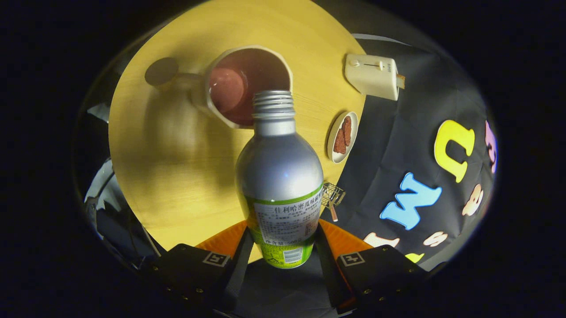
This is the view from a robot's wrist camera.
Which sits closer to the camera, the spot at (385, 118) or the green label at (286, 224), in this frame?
It's the green label at (286, 224).
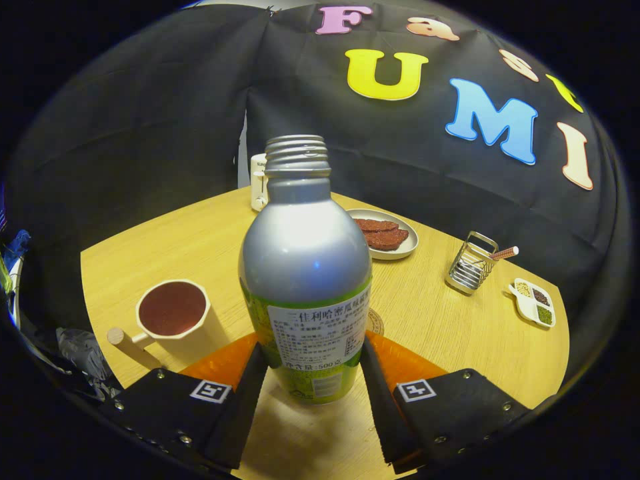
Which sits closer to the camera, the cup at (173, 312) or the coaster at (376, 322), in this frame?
It's the cup.
